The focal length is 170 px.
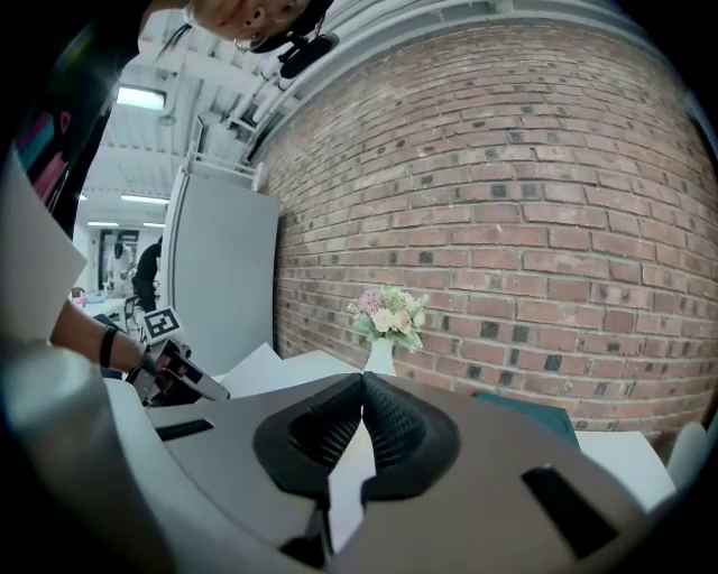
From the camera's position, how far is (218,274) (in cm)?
69.0

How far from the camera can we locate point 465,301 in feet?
1.347

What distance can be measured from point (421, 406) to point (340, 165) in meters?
0.854

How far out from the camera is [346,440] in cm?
8.0

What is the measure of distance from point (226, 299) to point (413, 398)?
3.206 ft

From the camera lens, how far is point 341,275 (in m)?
0.684

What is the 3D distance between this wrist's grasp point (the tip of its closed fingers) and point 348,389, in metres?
0.024

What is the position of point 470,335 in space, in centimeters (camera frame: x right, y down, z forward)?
(29.5, 13.3, 40.2)

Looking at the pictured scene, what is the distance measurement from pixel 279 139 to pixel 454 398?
1.791m

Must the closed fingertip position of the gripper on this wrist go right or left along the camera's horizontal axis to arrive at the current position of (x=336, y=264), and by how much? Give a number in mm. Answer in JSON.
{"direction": "left", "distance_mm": 96}

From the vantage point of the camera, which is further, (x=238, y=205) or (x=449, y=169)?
(x=238, y=205)

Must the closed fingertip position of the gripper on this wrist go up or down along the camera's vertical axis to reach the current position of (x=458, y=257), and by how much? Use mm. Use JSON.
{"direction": "up", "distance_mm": 131}

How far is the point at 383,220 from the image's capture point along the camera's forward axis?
550 mm

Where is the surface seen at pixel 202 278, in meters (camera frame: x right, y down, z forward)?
(-0.747, -0.036, 0.633)

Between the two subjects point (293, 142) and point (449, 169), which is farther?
point (293, 142)

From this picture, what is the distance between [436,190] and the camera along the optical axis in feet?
1.421

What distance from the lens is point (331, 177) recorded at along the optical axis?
702 millimetres

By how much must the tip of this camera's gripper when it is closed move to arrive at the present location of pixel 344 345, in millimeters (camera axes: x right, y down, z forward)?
(-60, 199, 587)

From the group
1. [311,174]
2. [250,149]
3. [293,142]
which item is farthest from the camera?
[250,149]

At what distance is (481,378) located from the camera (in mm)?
378

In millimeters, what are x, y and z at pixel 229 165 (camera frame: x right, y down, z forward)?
(-1243, -1147, 1168)

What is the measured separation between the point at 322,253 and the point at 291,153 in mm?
851

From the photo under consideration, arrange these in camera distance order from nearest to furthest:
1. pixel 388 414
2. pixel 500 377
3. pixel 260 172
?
pixel 388 414
pixel 500 377
pixel 260 172

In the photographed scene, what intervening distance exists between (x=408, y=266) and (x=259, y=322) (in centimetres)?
88.1

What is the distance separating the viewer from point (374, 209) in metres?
0.570

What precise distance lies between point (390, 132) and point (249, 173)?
5.218ft

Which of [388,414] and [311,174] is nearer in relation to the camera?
[388,414]
